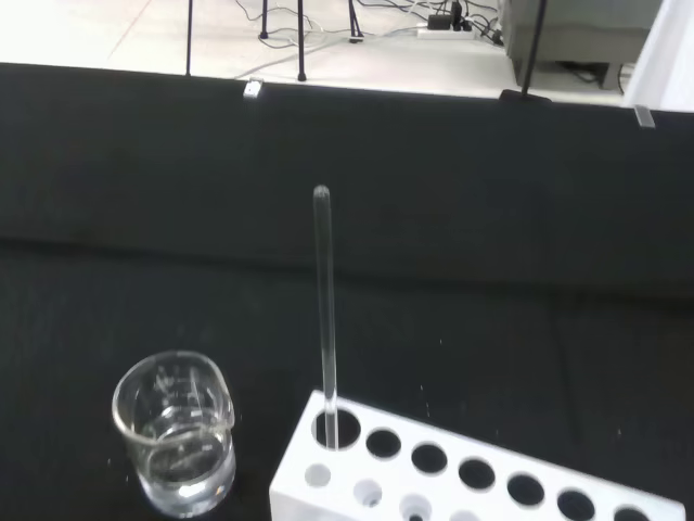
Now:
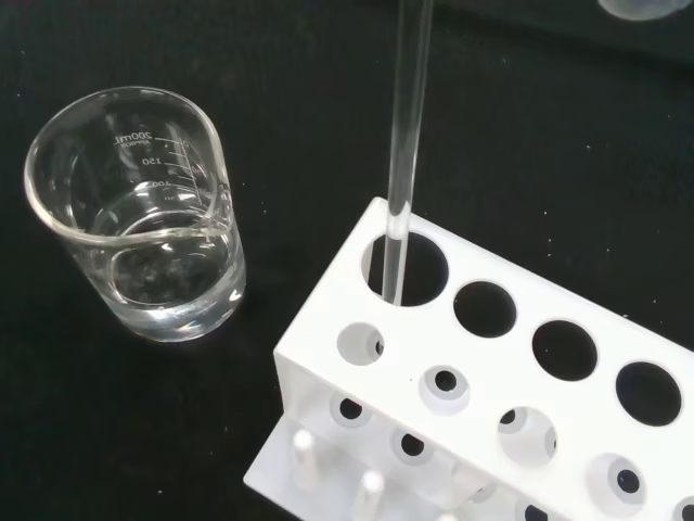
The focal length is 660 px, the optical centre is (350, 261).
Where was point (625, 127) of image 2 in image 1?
[464, 326]
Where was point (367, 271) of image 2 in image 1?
[315, 434]
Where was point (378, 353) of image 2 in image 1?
[328, 478]
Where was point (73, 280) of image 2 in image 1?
[120, 484]
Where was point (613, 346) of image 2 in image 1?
[455, 451]
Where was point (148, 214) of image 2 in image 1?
[172, 426]
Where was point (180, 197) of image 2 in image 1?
[192, 415]
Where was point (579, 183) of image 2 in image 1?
[442, 366]
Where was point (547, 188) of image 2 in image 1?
[422, 372]
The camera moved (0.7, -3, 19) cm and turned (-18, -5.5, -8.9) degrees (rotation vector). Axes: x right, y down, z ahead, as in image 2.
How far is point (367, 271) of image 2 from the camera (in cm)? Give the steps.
In image 1: (315, 434)
Lens distortion: small
Corrected for the turn = (315, 434) rotated by (18, 5.5, 8.9) degrees = (369, 221)
Parallax in y = 221 - 271 = -50 px
Pixels from centre = 221 - 261 = -40 px
Depth = (focal length · move down - pixels from centre · move ahead) / parallax = (660 · (-3) - (-40) · 19) / (-50) = (-1980 - (-760)) / (-50) = -1220 / (-50) = 24.4 cm
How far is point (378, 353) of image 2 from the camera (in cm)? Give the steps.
In image 1: (328, 478)
Lens distortion: small
Corrected for the turn = (328, 478) rotated by (18, 5.5, 8.9) degrees = (375, 263)
Parallax in y = 263 - 353 = -90 px
Pixels from centre = 263 - 261 = 2 px
Depth = (focal length · move down - pixels from centre · move ahead) / parallax = (660 · (-3) - 2 · 19) / (-90) = (-1980 - 38) / (-90) = -2018 / (-90) = 22.4 cm
